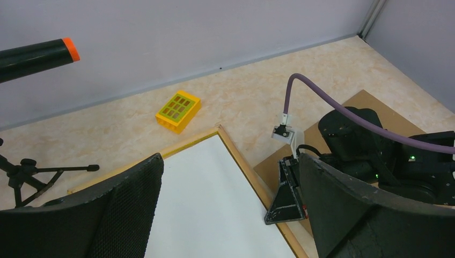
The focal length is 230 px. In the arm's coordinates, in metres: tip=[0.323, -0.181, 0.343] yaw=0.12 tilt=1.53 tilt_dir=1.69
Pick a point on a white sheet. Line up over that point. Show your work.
White sheet: at (209, 225)
Where the gripper would land: (227, 253)
Offset right in the image ≈ -0.034 m
Offset up in the image ≈ 0.046 m
Image right, in the arm's axes = (cos(yaw), sin(yaw)) = (cos(0.12), sin(0.12)) = (0.993, 0.120)
Image up, in the arm's axes = (-sin(yaw), cos(yaw)) = (-0.120, 0.993)
Move = offset right × image right + offset up × image up = -0.034 × (0.993, 0.120) + 0.046 × (-0.120, 0.993) = (-0.039, 0.042) m
Goal = tip + move = (0.323, -0.181) + (-0.039, 0.042) = (0.284, -0.139) m
Distance to move = √((-0.039)² + 0.042²) = 0.057 m
Lined up before moving (within 0.02 m)? 0.057 ≥ 0.02, so no
